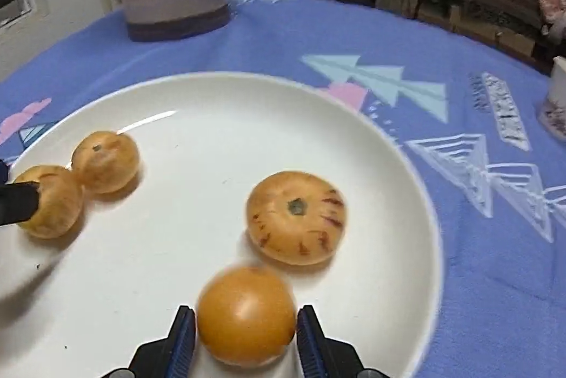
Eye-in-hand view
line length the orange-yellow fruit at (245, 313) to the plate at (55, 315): 11.1 centimeters
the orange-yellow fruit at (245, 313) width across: 3.4 centimeters
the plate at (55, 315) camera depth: 15.1 centimeters
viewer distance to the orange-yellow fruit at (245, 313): 10.5 centimeters
